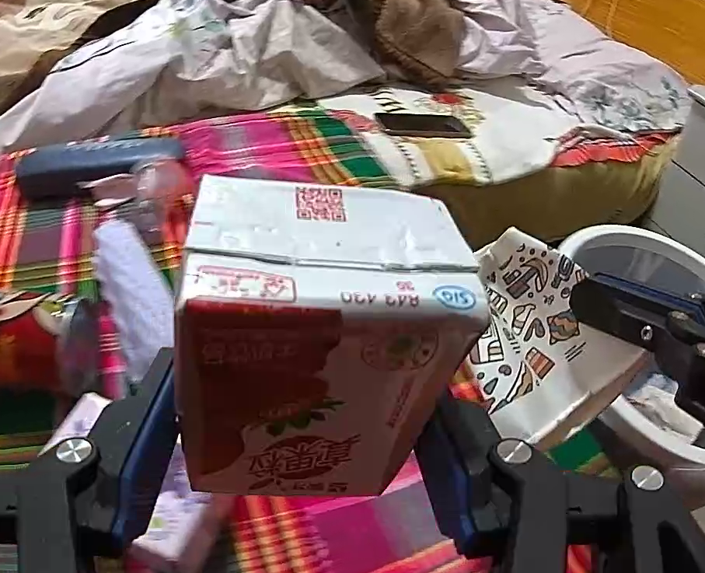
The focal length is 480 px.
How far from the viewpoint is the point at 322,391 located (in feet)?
0.269

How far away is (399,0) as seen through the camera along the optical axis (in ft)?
2.802

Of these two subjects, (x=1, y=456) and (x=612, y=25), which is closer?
(x=1, y=456)

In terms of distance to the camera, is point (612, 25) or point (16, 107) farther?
point (612, 25)

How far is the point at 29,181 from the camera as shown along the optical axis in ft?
1.007

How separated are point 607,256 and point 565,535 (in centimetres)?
38.3

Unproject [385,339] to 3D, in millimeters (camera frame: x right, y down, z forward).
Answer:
(5, 8, 75)

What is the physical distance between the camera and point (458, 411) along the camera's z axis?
96mm

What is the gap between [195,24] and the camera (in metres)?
0.625

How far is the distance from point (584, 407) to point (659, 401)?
0.246 m

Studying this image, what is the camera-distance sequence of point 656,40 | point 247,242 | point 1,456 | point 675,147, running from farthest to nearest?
point 656,40 > point 675,147 > point 1,456 > point 247,242

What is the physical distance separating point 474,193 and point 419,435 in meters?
0.646

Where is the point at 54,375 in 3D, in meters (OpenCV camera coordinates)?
(-0.131, 0.044, 0.183)

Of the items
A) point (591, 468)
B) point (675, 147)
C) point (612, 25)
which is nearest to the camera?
point (591, 468)

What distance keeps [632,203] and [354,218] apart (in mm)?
973

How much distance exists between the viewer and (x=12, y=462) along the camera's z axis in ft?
0.579

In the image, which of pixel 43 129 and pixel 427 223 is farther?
pixel 43 129

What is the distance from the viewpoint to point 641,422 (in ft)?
0.770

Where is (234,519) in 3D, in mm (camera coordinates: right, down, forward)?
(-47, 101, 185)

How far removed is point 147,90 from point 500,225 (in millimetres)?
574

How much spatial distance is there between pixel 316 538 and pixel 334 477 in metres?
0.103

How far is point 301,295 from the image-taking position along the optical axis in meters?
0.069

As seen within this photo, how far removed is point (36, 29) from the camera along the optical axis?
870 mm
